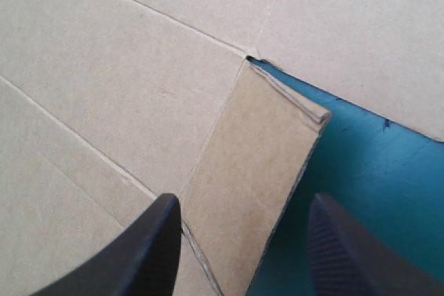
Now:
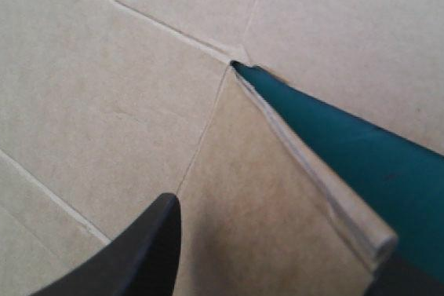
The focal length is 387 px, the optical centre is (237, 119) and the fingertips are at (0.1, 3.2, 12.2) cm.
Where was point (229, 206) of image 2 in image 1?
[239, 140]
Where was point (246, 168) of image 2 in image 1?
[253, 113]
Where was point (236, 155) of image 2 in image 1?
[246, 109]
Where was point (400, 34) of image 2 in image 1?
[352, 40]
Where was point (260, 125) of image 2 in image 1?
[264, 86]
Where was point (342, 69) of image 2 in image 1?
[317, 61]
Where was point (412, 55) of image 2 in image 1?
[359, 52]
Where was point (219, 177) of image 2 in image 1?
[233, 126]
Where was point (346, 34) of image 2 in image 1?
[320, 39]
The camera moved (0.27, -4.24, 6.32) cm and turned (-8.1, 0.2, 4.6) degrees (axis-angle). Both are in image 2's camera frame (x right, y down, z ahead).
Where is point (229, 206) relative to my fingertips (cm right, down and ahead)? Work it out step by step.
Same point in image 1: (239, 140)
Lens distortion: small
Without the rotation = (239, 140) rotated by (8.1, -0.2, -4.6) degrees = (237, 85)
Parallax in y = 85 - 206 = -121 px
Pixels from centre = 85 - 119 = -34 px
Depth = (focal length * move down - pixels from centre * move ahead) / parallax = (387 * (-4.24) - (-34) * 6.32) / (-121) = (-1640.88 - (-214.88)) / (-121) = -1426 / (-121) = 11.8 cm
Right of the camera = (x - centre x) * depth / focal length = (229 - 237) * 11.8 / 387 = -0.2 cm
Down from the camera = (y - centre y) * depth / focal length = (206 - 119) * 11.8 / 387 = 2.7 cm
Offset = (right, down, depth) - fingertips = (-0.2, 2.7, 11.8) - (0.1, 3.2, 12.2) = (-0.3, -0.5, -0.4) cm
Between the fingers? yes
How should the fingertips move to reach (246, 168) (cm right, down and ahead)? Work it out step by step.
Same point in image 1: (253, 113)
Lens distortion: small
Without the rotation = (253, 113) rotated by (8.1, -0.2, -4.6) degrees = (249, 57)
Parallax in y = 57 - 168 = -111 px
Pixels from centre = 57 - 119 = -62 px
Depth = (focal length * move down - pixels from centre * move ahead) / parallax = (387 * (-4.24) - (-62) * 6.32) / (-111) = (-1640.88 - (-391.84)) / (-111) = -1249.04 / (-111) = 11.3 cm
Right of the camera = (x - centre x) * depth / focal length = (246 - 237) * 11.3 / 387 = 0.3 cm
Down from the camera = (y - centre y) * depth / focal length = (168 - 119) * 11.3 / 387 = 1.4 cm
Offset = (right, down, depth) - fingertips = (0.3, 1.4, 11.3) - (0.1, 3.2, 12.2) = (0.2, -1.8, -0.9) cm
Between the fingers? no
